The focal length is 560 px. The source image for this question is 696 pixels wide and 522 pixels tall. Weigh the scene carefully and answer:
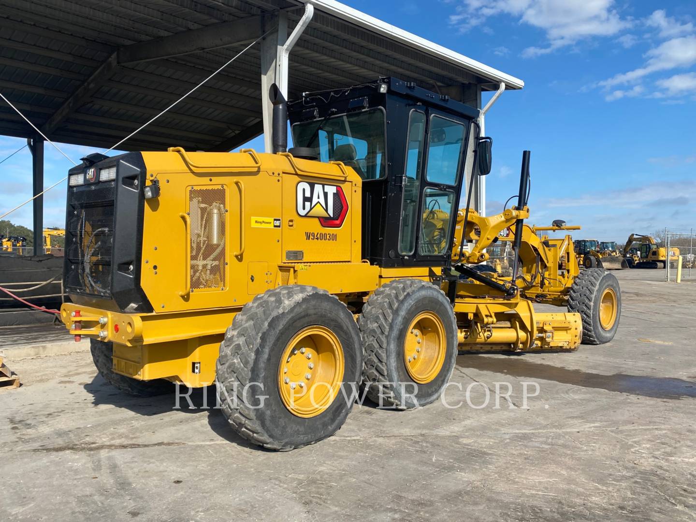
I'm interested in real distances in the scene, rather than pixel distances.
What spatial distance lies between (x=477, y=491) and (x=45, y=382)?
522 cm

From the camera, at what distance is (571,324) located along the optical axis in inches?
323

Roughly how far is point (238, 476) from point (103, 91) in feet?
48.6

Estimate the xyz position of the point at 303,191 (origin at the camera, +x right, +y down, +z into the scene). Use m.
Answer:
(-0.39, -0.60, 4.86)

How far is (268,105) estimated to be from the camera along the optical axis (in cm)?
1091

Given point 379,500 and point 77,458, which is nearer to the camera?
point 379,500

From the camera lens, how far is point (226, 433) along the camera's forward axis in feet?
15.1

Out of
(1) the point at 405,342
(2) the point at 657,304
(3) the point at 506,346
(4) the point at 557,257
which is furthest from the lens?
(2) the point at 657,304

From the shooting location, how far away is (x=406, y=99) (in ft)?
18.4

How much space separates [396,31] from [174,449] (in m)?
10.00

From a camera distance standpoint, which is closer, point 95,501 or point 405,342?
point 95,501

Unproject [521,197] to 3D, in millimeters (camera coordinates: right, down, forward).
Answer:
(2409, -883, 7797)

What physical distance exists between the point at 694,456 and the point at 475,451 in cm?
162

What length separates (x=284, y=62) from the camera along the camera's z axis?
34.0 ft

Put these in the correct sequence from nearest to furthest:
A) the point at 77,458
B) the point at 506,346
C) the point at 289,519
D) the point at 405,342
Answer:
the point at 289,519 → the point at 77,458 → the point at 405,342 → the point at 506,346

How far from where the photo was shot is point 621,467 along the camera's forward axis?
3.94 metres

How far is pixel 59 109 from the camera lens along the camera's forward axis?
56.2ft

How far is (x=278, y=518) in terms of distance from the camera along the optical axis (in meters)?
3.17

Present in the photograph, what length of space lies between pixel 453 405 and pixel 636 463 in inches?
70.5

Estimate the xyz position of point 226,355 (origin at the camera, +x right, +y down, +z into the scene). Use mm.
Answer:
(-852, 668, 3945)

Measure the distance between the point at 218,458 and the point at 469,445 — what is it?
1.89 meters

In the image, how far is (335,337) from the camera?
450 cm

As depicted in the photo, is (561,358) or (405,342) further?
(561,358)
